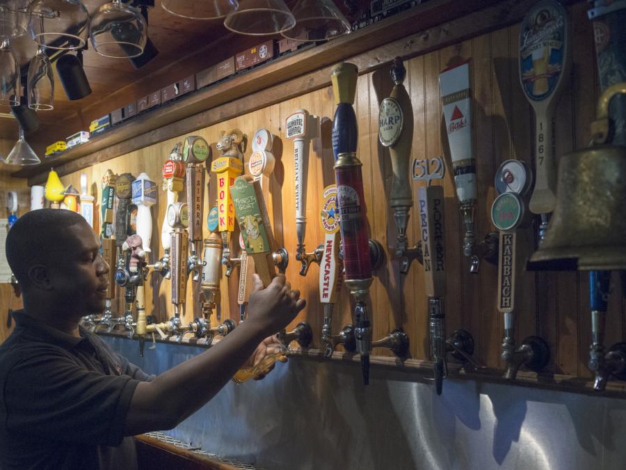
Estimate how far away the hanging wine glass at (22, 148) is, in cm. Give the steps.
Edges: (21, 125), (21, 166)
True size ≈ 19.1 cm
Apparent size = 166 - 125 = 41 px
Focal length ≈ 690 px
Distance from the camera = focal length * true size / apparent size = 690 * 19.1 / 41 = 321.4 cm
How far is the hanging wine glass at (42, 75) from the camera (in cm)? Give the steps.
Edges: (40, 47), (40, 111)
True size ≈ 19.3 cm
Apparent size = 111 - 47 = 64 px
Distance from the camera = focal length * true size / apparent size = 690 * 19.3 / 64 = 208.1 cm
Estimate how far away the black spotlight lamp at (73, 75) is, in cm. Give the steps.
Edges: (66, 53), (78, 100)
True size ≈ 19.0 cm
Apparent size = sqrt((78 - 66)^2 + (100 - 53)^2) = 49 px
Distance from the camera = focal length * true size / apparent size = 690 * 19.0 / 49 = 267.6 cm
